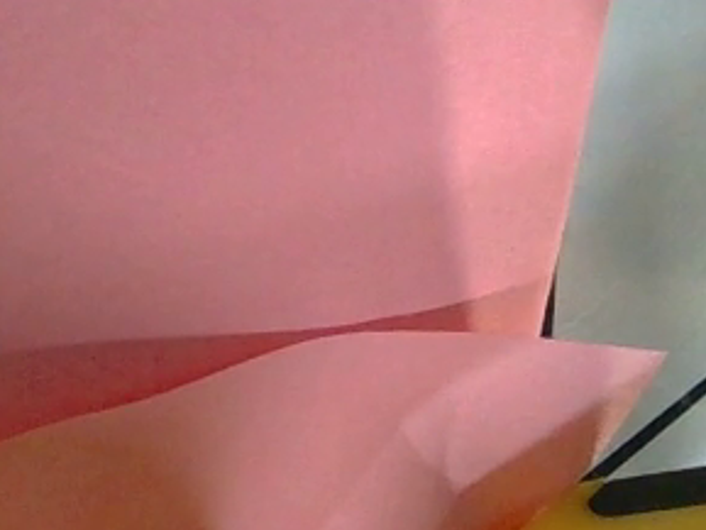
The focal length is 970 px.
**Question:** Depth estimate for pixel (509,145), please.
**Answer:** 11.4 centimetres

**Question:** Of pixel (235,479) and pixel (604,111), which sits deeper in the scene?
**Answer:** pixel (604,111)

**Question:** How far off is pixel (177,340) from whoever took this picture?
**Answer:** 8.2 centimetres

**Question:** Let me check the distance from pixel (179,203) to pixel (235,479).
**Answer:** 2.8 centimetres

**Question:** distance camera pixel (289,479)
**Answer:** 9.7 centimetres

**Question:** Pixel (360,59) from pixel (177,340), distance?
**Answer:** 3.2 centimetres

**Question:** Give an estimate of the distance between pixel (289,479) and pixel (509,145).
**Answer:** 4.6 centimetres

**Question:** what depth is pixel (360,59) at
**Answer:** 9.2 centimetres

